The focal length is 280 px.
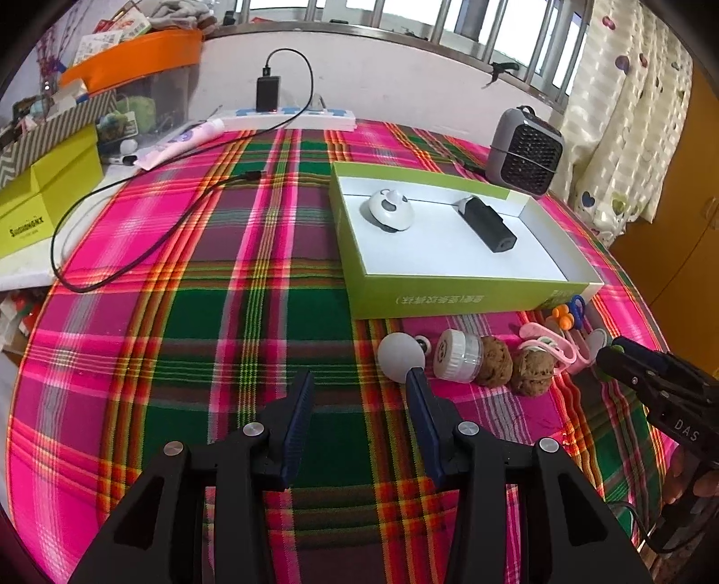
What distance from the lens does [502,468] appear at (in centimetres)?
5.7

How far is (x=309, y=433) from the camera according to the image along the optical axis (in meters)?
0.117

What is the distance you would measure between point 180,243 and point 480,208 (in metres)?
0.269

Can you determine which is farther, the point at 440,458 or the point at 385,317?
the point at 385,317

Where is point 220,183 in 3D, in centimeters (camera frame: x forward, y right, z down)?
(23.1, -13.8, -12.2)

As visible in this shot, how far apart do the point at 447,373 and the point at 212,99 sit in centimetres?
67.0

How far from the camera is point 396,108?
0.512 metres

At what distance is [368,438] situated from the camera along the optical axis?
0.119 meters

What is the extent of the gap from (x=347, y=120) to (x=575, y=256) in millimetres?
391

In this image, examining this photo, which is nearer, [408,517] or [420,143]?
[408,517]

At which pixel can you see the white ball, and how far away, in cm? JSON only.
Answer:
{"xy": [400, 356], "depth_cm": 12.7}

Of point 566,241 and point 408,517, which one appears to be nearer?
point 408,517

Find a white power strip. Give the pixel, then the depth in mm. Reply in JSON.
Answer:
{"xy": [322, 121], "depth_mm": 379}

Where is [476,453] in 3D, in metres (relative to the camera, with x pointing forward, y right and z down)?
(0.064, 0.033, 0.041)

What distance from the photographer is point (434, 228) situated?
23.6cm

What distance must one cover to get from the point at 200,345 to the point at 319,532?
0.112m

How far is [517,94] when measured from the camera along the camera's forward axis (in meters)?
0.467

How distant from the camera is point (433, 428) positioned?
78 mm

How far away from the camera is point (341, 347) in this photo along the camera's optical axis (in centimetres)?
14.9

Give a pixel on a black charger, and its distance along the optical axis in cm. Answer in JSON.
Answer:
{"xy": [268, 93], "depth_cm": 33.9}
